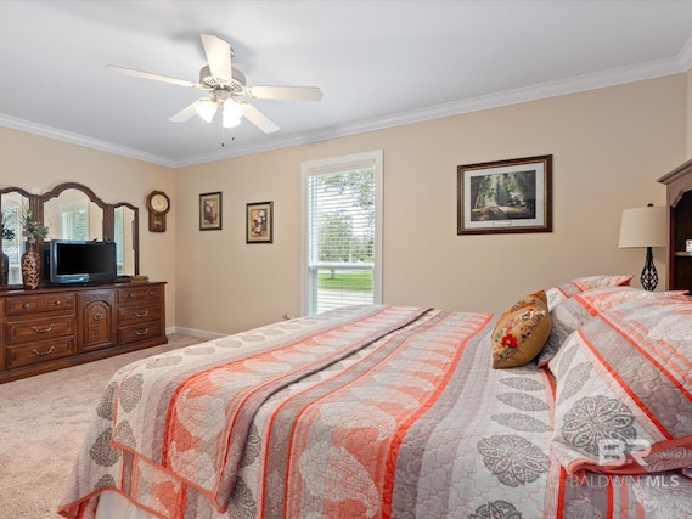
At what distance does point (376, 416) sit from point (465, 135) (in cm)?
310

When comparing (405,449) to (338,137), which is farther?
(338,137)

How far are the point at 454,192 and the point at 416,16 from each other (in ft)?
5.40

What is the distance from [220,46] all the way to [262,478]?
213 cm

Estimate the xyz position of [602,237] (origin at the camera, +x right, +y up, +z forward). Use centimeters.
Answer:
(201, 17, 301)

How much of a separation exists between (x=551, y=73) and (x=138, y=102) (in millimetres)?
3492

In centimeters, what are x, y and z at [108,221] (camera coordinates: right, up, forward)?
(-294, 47, 448)

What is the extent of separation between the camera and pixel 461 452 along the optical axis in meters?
0.84

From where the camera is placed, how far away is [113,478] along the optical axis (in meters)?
1.31

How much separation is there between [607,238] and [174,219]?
5.12m

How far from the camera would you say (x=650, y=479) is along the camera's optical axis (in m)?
0.76

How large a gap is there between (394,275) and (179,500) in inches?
115

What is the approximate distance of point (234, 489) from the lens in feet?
3.44

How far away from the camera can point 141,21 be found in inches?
85.2

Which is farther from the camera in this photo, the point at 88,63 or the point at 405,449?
the point at 88,63

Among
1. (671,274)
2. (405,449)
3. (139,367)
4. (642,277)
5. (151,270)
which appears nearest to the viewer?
(405,449)

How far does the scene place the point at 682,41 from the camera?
2.54 metres

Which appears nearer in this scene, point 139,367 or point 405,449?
point 405,449

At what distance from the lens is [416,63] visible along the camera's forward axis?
9.01ft

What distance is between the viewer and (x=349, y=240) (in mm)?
4099

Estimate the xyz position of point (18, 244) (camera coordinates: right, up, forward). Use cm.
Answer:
(-336, 15, 367)

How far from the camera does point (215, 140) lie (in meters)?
4.43

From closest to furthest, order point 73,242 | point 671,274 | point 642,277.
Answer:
1. point 671,274
2. point 642,277
3. point 73,242
